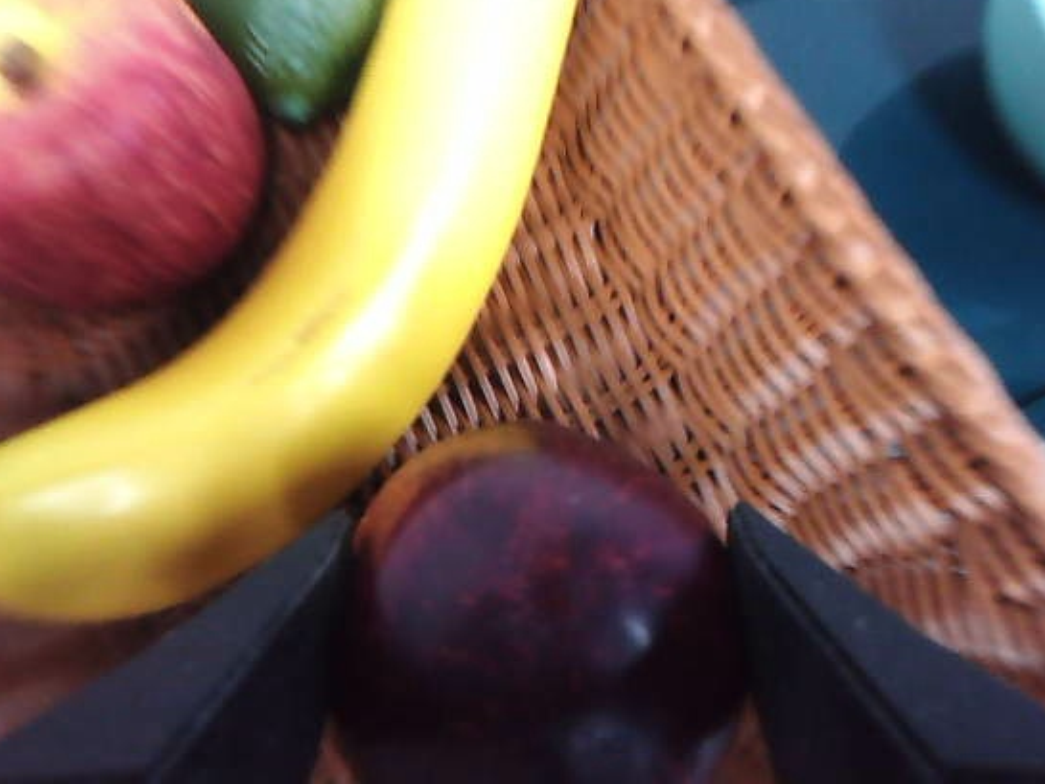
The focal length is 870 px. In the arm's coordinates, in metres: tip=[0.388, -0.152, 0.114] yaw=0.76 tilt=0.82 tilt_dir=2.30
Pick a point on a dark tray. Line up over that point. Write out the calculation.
Dark tray: at (867, 16)
Spot straight below the gripper: (550, 534)
Gap right in the image ≈ 0.101 m
Gap up in the image ≈ 0.173 m
Image right, in the arm's axes = (cos(yaw), sin(yaw)) = (cos(0.76), sin(0.76)) = (0.725, 0.689)
Image up, in the arm's axes = (-sin(yaw), cos(yaw)) = (-0.689, 0.725)
Move = gap right * image right + gap up * image up = 0.101 * (0.725, 0.689) + 0.173 * (-0.689, 0.725) = (-0.046, 0.195) m
New position = tip + move = (0.388, -0.152) + (-0.046, 0.195) = (0.342, 0.043) m
Distance to move = sqrt((-0.046)^2 + 0.195^2) = 0.200 m
Lined up already (within 0.02 m)? 0.200 >= 0.02, so no
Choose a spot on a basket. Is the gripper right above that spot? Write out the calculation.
Basket: at (706, 303)
Spot straight below the gripper: (550, 534)
Gap right in the image ≈ 0.038 m
Gap up in the image ≈ 0.063 m
Image right, in the arm's axes = (cos(yaw), sin(yaw)) = (cos(0.76), sin(0.76)) = (0.725, 0.689)
Image up, in the arm's axes = (-sin(yaw), cos(yaw)) = (-0.689, 0.725)
Move = gap right * image right + gap up * image up = 0.038 * (0.725, 0.689) + 0.063 * (-0.689, 0.725) = (-0.016, 0.072) m
New position = tip + move = (0.388, -0.152) + (-0.016, 0.072) = (0.372, -0.080) m
Distance to move = sqrt((-0.016)^2 + 0.072^2) = 0.074 m
Lined up (within 0.02 m)? 0.074 >= 0.02, so no
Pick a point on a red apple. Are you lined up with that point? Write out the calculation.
Red apple: at (92, 142)
Spot straight below the gripper: (550, 534)
Gap right in the image ≈ -0.080 m
Gap up in the image ≈ 0.070 m
Image right, in the arm's axes = (cos(yaw), sin(yaw)) = (cos(0.76), sin(0.76)) = (0.725, 0.689)
Image up, in the arm's axes = (-sin(yaw), cos(yaw)) = (-0.689, 0.725)
Move = gap right * image right + gap up * image up = -0.080 * (0.725, 0.689) + 0.070 * (-0.689, 0.725) = (-0.106, -0.004) m
New position = tip + move = (0.388, -0.152) + (-0.106, -0.004) = (0.282, -0.156) m
Distance to move = sqrt((-0.106)^2 + (-0.004)^2) = 0.106 m
Lined up (within 0.02 m)? 0.106 >= 0.02, so no
